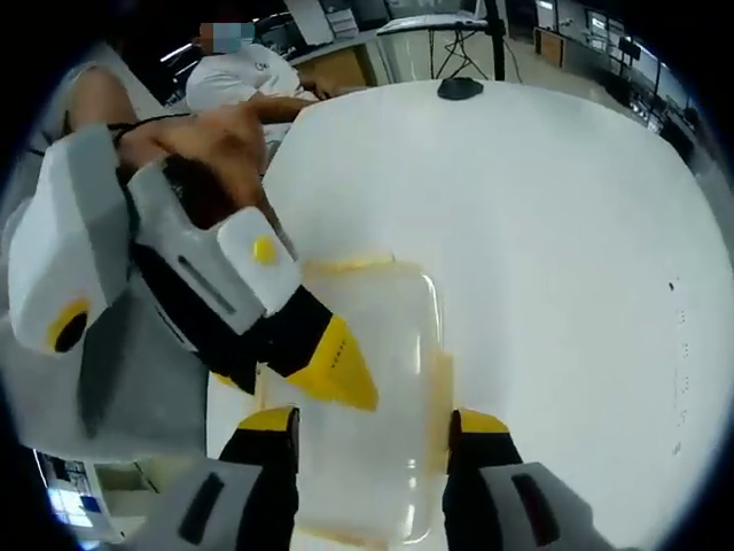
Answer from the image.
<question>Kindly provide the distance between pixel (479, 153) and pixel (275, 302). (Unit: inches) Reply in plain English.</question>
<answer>The straight-line distance between pixel (479, 153) and pixel (275, 302) is 12.1 inches.</answer>
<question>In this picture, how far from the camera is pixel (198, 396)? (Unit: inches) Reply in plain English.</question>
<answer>Looking through the camera, pixel (198, 396) is about 9.9 inches away.</answer>
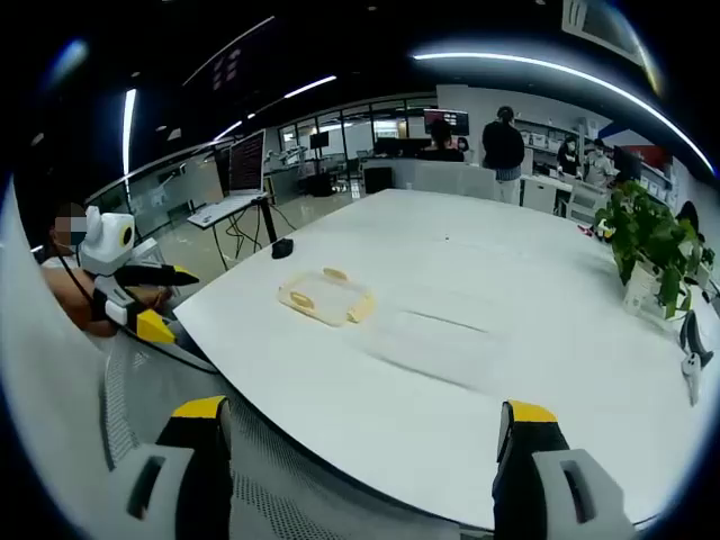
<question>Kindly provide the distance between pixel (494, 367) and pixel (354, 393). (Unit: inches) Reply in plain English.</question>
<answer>The straight-line distance between pixel (494, 367) and pixel (354, 393) is 7.6 inches.</answer>
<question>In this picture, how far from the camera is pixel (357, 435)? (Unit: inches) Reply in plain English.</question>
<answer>Looking through the camera, pixel (357, 435) is about 8.9 inches away.</answer>
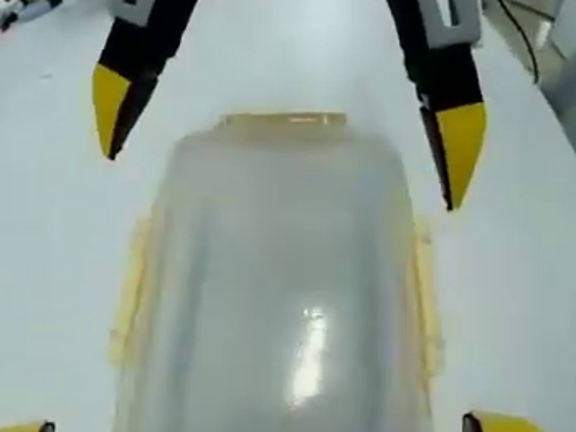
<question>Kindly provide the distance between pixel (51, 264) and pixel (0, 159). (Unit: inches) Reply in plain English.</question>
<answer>The straight-line distance between pixel (51, 264) and pixel (0, 159) is 7.2 inches.</answer>
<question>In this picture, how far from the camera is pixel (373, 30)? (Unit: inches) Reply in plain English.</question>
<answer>Looking through the camera, pixel (373, 30) is about 14.2 inches away.</answer>
